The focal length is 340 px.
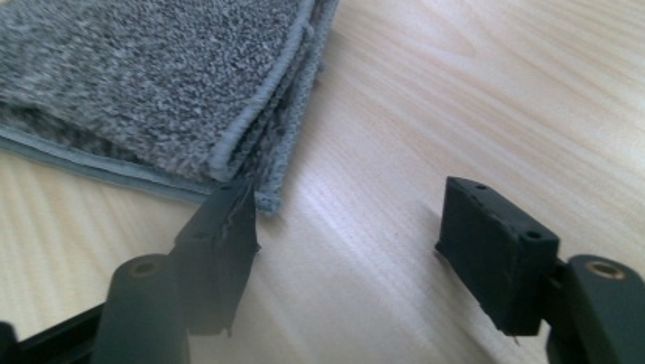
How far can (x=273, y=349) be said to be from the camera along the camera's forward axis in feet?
0.322

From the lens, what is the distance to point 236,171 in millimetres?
105

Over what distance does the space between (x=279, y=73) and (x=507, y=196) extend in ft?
0.295

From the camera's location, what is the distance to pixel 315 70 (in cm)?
13.7

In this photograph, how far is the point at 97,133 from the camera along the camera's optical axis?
11.0cm

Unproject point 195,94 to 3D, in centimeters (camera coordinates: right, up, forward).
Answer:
(-4.4, 3.1, 11.6)

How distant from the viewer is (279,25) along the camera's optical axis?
0.435ft

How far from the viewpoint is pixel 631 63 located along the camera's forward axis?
141 mm

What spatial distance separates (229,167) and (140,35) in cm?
7.1

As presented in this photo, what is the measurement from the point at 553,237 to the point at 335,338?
64 millimetres

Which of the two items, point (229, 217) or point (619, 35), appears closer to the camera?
point (229, 217)

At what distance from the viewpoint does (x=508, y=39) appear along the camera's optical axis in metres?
0.152

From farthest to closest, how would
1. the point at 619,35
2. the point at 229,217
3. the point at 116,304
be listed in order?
the point at 619,35 → the point at 229,217 → the point at 116,304

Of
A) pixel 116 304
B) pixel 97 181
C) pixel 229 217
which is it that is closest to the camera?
pixel 116 304

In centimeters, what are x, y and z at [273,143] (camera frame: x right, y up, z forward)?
(-1.8, 1.4, 12.3)

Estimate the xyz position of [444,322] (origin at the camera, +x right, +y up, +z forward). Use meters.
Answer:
(0.036, -0.041, 0.099)

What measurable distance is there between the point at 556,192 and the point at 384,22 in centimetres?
10.5

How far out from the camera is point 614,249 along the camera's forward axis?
0.106 metres

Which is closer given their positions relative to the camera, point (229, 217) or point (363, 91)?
point (229, 217)

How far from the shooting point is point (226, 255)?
2.84 inches

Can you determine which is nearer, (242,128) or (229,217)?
(229,217)

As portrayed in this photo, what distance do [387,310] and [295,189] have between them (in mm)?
51

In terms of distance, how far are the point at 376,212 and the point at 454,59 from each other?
8.1 cm
